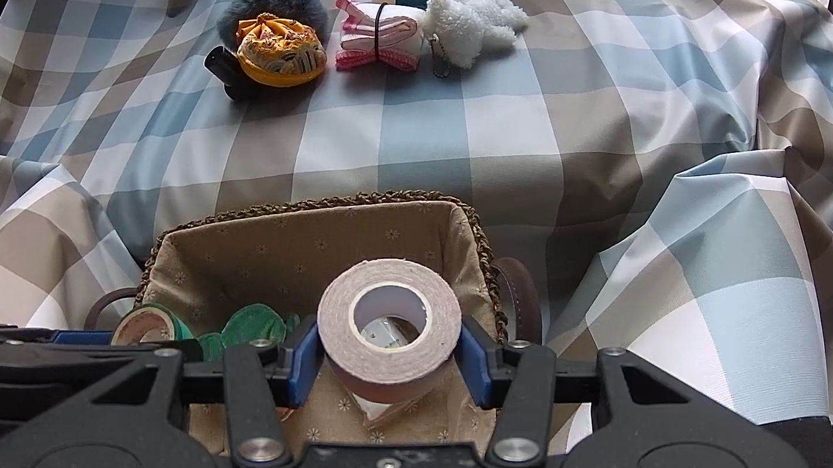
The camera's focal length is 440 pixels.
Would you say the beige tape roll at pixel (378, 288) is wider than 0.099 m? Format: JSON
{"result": false}
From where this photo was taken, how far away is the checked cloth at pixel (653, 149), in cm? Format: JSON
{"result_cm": 27.3}
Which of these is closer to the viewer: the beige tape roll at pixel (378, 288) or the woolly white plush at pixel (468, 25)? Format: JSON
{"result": "beige tape roll"}
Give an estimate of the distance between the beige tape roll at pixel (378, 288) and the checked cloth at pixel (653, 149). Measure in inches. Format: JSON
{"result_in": 9.6}
